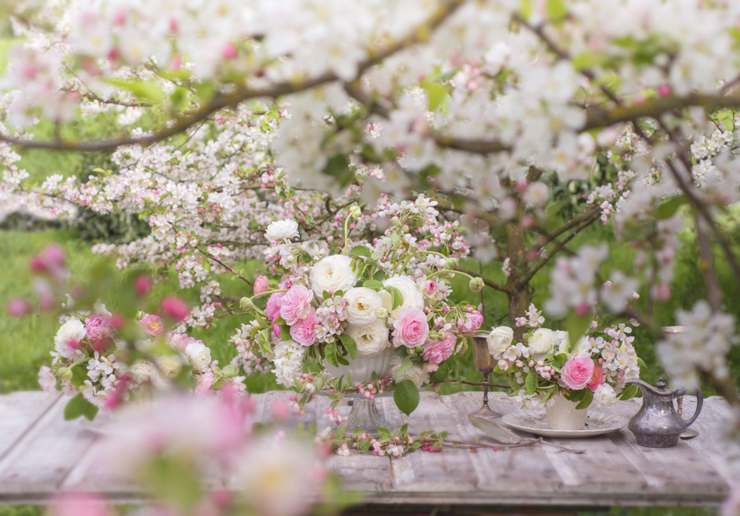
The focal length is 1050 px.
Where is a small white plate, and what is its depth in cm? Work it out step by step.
Location: (543, 428)
Opposite edges: (502, 419), (624, 425)
Span in pixels = sqrt((624 - 502)^2 + (425 - 419)^2) = 122 px
True span ≈ 21.1 cm
Distance from the camera = focal length * true span / span in pixels = 1050 * 21.1 / 122 = 181.6 cm
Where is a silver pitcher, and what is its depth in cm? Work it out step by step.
Location: (659, 415)
Opposite edges: (655, 447), (662, 378)
Span in pixels = sqrt((662 - 655)^2 + (447 - 378)^2) = 69 px
True span ≈ 11.3 cm
Distance from the camera = focal length * true span / span in pixels = 1050 * 11.3 / 69 = 172.0 cm
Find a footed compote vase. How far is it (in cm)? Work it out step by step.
Location: (358, 400)
Opposite edges: (365, 355), (365, 431)
Span in pixels = 431 - 355 = 76 px
True span ≈ 12.9 cm
Distance from the camera = focal length * true span / span in pixels = 1050 * 12.9 / 76 = 178.2 cm
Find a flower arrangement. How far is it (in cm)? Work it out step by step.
Location: (362, 308)
Opposite edges: (237, 347), (477, 279)
Span in pixels = sqrt((477 - 237)^2 + (347 - 279)^2) = 249 px
True span ≈ 41.8 cm
Distance from the camera = focal length * true span / span in pixels = 1050 * 41.8 / 249 = 176.3 cm
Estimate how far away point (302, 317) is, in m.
1.722
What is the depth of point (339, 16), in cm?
111.2
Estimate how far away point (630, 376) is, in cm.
177.5
